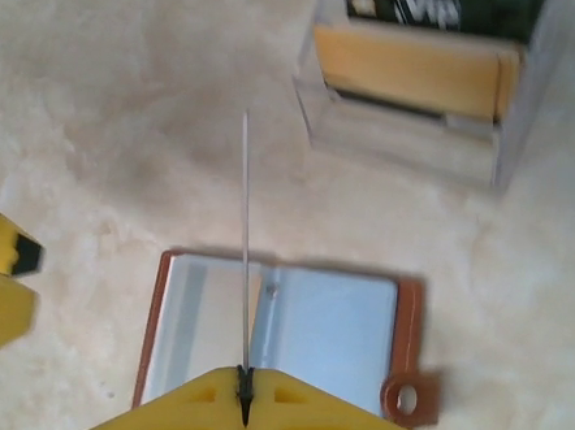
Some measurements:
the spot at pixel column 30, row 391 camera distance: 0.34 metres.
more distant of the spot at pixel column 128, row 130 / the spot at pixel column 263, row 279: The spot at pixel column 128, row 130.
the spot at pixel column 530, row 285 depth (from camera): 0.24 metres.
